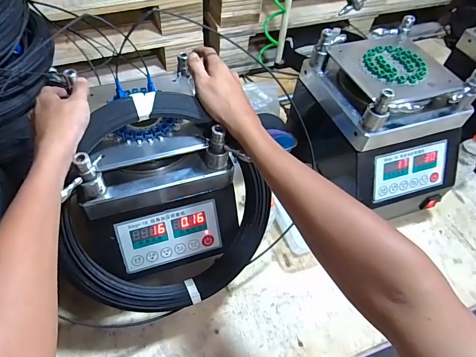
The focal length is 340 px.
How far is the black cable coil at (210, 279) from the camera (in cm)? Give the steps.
Edges: (61, 260), (269, 211)
Physical size ≈ 30.3 cm
Size in pixels = √((269 - 61)² + (260 - 211)²) = 214 px
Depth = focal length · physical size / size in pixels = 340 · 30.3 / 214 = 48.1 cm
